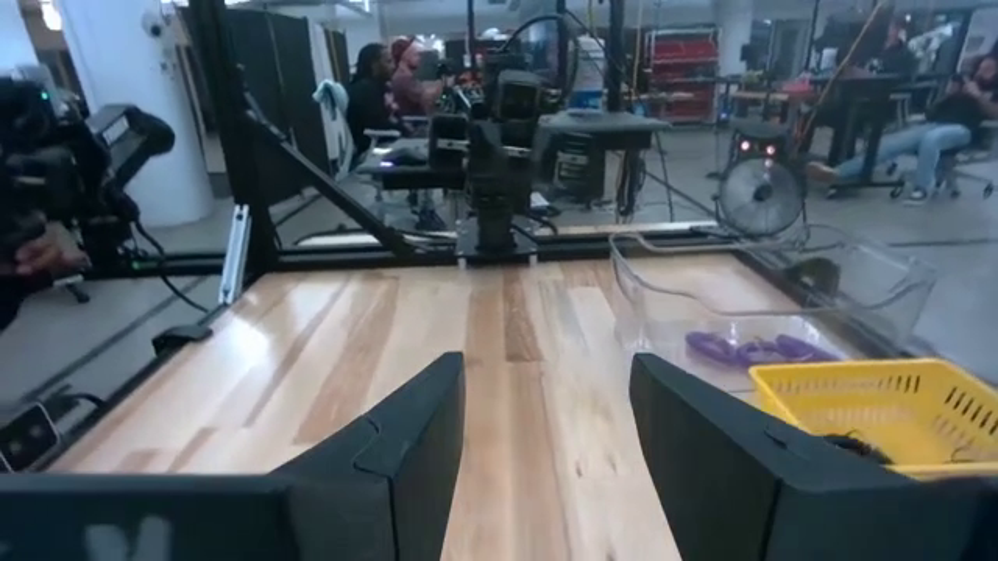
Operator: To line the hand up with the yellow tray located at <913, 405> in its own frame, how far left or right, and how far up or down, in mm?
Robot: right by 306 and down by 169
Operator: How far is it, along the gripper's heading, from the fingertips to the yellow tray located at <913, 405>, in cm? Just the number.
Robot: 23.4
